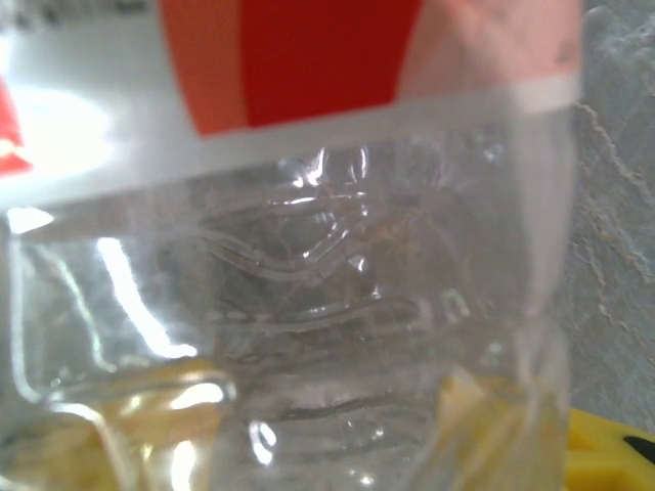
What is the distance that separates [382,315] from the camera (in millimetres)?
101

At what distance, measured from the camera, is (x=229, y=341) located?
95 mm

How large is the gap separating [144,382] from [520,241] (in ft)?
0.330

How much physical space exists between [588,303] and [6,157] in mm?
148

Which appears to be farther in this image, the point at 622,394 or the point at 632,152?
the point at 622,394

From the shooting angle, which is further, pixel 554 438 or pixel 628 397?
pixel 628 397

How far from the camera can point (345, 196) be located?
0.094 metres

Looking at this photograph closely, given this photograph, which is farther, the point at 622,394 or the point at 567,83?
the point at 622,394

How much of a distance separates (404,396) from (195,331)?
5.6 cm

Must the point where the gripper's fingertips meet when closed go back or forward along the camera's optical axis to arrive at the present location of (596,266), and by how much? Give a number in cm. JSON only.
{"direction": "forward", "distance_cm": 1.9}

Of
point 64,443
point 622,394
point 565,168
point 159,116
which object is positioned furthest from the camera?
point 622,394

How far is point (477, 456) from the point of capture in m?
0.068

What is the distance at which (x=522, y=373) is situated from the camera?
0.373 feet

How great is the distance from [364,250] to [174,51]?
0.195ft

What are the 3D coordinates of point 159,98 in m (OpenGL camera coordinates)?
(-0.035, 0.029, -0.081)

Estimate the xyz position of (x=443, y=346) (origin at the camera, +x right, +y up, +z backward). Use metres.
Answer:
(0.030, -0.028, -0.106)

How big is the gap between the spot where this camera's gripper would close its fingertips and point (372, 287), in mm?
26

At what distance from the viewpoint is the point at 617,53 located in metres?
0.098

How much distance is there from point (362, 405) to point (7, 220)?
9.1cm

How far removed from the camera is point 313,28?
83 mm

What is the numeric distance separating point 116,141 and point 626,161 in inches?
4.94

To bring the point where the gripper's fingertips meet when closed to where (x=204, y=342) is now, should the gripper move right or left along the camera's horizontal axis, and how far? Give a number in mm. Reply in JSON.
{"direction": "left", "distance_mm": 30}

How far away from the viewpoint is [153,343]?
9.2cm

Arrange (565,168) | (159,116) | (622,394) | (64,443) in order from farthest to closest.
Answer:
1. (622,394)
2. (565,168)
3. (159,116)
4. (64,443)

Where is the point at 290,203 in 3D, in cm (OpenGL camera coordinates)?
(-0.9, 0.9, -9.1)

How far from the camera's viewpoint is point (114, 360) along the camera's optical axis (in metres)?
0.091

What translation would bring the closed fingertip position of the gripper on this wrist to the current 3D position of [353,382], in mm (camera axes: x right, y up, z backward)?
(5, -1, -9)
